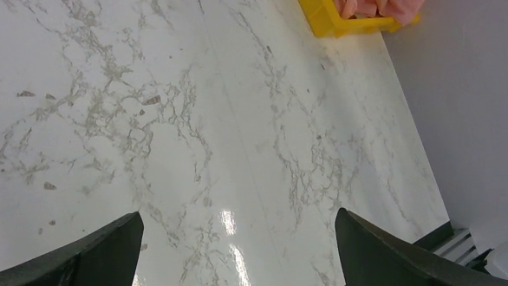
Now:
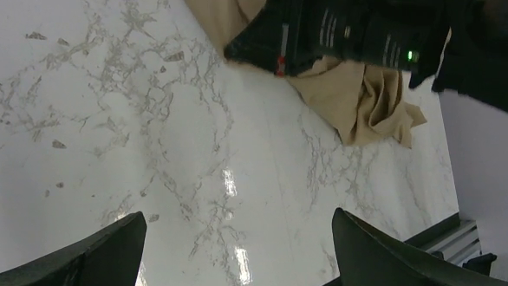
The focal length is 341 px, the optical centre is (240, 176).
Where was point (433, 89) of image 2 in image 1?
moved
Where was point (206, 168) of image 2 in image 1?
[189, 197]
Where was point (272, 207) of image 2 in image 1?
[257, 229]
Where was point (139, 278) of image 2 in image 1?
out of view
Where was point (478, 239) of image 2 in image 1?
[474, 246]
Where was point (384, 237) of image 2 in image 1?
on the gripper
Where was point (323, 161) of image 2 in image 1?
[303, 182]
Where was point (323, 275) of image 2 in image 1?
out of view
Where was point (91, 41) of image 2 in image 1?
[75, 93]
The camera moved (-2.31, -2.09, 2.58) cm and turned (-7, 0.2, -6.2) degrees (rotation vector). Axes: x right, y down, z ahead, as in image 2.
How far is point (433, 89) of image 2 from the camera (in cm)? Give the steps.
Match in image 1: it moved, so can't triangulate
Depth by eye ≈ 26.9 cm
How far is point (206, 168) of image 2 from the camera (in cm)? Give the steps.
Match in image 1: (189, 197)
Lens distortion: small
Without the rotation = (189, 197) rotated by (7, -0.2, 6.2) degrees = (188, 150)
Disparity in x = 188 − 206 = -18 px
Pixels from centre = 188 − 240 = -52 px
Depth = (focal length × move right − pixels from centre × move ahead) / disparity = (341 × (-2.31) − (-52) × 2.58) / (-18) = (-787.71 − (-134.16)) / (-18) = -653.55 / (-18) = 36.3 cm
